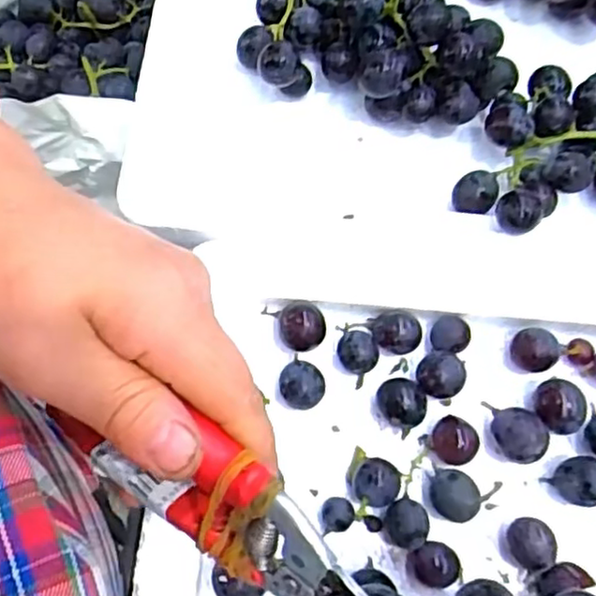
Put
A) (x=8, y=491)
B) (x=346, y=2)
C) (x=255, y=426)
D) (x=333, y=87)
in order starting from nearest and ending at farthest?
(x=8, y=491)
(x=255, y=426)
(x=346, y=2)
(x=333, y=87)

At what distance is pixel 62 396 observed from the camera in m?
0.19

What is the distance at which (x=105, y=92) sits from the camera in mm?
557

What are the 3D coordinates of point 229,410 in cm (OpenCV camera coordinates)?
(-2.1, 3.4, 20.7)

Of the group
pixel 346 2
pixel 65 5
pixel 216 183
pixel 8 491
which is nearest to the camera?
pixel 8 491

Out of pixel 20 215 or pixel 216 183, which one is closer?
pixel 20 215

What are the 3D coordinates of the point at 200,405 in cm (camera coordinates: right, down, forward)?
(-3.0, 3.3, 20.6)

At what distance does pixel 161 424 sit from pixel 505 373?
0.25m

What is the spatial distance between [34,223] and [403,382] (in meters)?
0.23

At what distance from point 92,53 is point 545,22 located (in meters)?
0.38

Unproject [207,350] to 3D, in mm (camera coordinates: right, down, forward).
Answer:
(-27, 15, 199)

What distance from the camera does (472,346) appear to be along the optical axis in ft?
1.27

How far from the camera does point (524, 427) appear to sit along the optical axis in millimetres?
358

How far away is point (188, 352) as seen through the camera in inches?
7.77

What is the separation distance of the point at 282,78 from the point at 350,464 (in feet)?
0.76

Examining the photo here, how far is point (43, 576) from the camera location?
17.5 cm

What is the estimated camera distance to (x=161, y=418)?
0.20 meters

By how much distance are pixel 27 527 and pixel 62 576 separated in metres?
0.02

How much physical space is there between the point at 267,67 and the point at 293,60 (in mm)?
17

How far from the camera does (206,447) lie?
20.4cm

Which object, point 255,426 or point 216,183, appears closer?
point 255,426

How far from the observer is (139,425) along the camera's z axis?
7.70 inches
